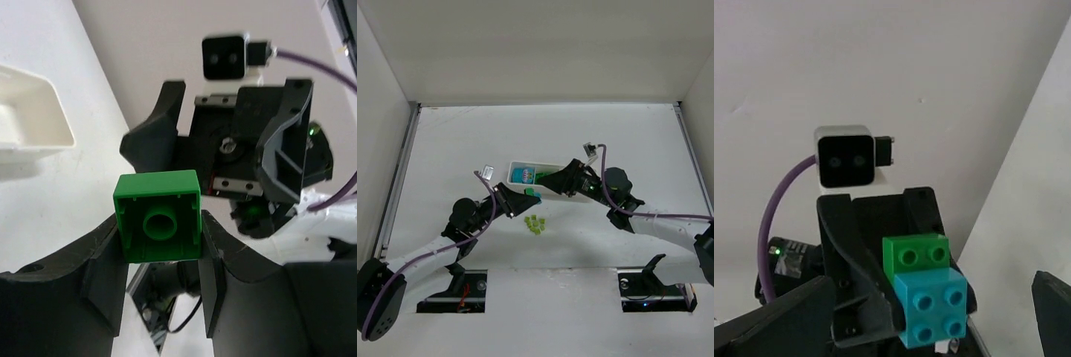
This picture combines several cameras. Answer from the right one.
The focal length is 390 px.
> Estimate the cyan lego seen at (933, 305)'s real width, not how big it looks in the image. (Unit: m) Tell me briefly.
The cyan lego seen at (933, 305) is roughly 0.030 meters across.
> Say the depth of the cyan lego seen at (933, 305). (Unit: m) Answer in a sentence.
From the look of it, the cyan lego seen at (933, 305) is 0.179 meters from the camera.
